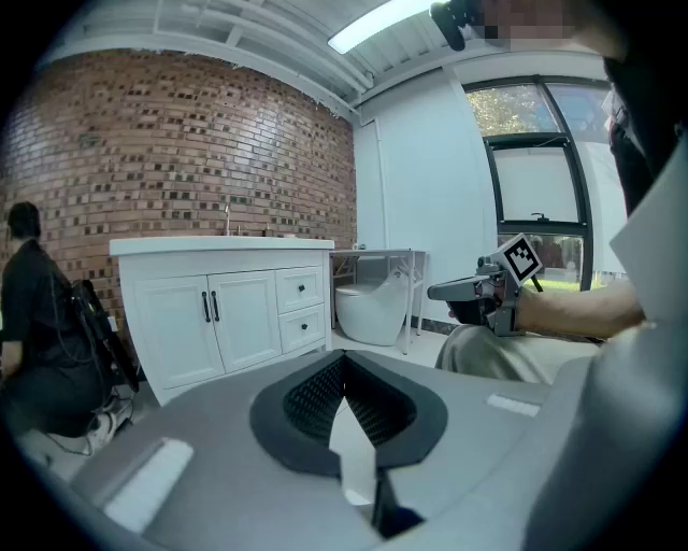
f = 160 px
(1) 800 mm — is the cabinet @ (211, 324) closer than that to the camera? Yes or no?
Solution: yes
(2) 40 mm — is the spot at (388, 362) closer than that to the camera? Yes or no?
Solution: no
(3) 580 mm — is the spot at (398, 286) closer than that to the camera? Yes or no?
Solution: no
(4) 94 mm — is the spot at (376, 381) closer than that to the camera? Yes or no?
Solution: yes
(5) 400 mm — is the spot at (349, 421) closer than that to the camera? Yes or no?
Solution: no
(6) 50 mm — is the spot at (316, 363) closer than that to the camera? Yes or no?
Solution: no
